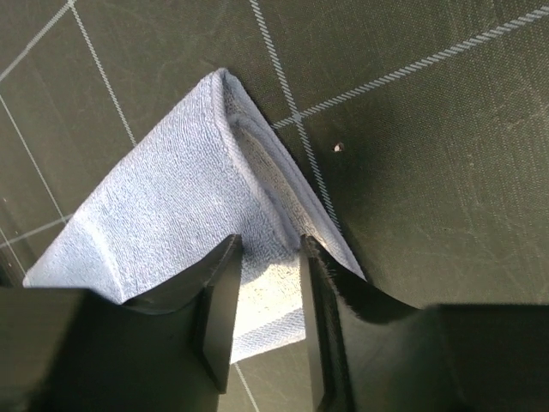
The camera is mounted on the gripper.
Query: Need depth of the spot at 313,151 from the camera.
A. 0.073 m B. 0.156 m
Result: B
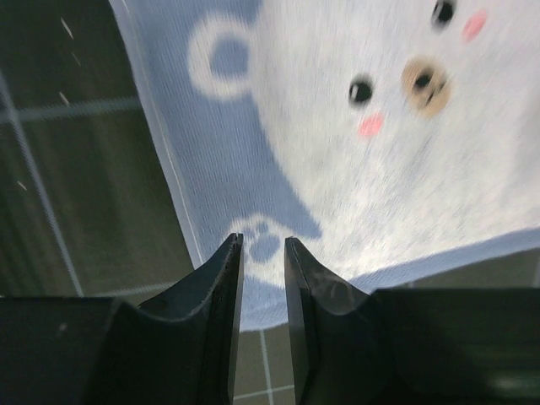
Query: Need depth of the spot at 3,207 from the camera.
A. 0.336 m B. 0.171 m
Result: B
